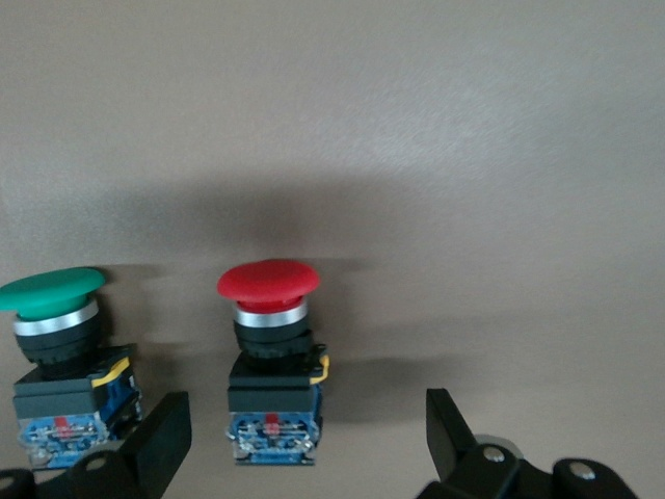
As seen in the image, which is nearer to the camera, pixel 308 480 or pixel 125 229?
pixel 125 229

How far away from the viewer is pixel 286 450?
0.540 feet

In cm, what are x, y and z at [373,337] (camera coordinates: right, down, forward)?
(1.8, 3.9, 18.4)

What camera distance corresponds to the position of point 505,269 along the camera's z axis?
0.175 m

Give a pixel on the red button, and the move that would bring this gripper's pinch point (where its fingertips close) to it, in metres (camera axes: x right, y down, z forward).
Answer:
[268,352], offset (-0.015, -0.020, -0.006)

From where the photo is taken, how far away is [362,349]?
18.5 centimetres

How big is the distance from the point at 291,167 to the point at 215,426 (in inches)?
5.08

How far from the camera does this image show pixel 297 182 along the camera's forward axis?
0.171m

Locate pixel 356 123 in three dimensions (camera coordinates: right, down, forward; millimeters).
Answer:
(9, -53, 166)

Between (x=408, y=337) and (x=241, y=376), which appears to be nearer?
(x=241, y=376)

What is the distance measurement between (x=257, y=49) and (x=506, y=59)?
0.330 ft

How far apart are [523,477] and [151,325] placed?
0.159 metres

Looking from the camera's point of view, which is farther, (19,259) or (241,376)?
(19,259)

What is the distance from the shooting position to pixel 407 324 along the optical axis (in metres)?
0.182

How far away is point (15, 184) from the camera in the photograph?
17.5 cm

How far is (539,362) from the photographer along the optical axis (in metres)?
0.182

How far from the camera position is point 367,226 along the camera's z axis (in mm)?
174

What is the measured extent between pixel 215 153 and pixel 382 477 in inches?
6.75
